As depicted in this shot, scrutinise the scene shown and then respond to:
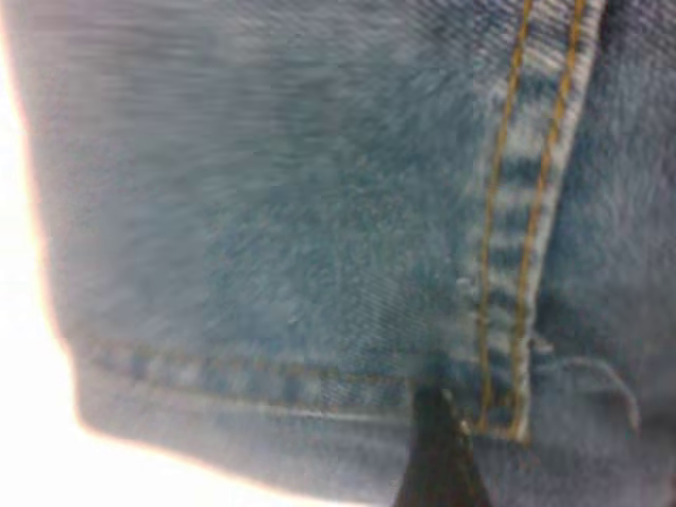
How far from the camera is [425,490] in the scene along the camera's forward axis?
0.087 m

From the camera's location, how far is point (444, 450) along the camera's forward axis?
98mm

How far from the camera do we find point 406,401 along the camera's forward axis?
13.0 centimetres

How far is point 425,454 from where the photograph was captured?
0.097 metres
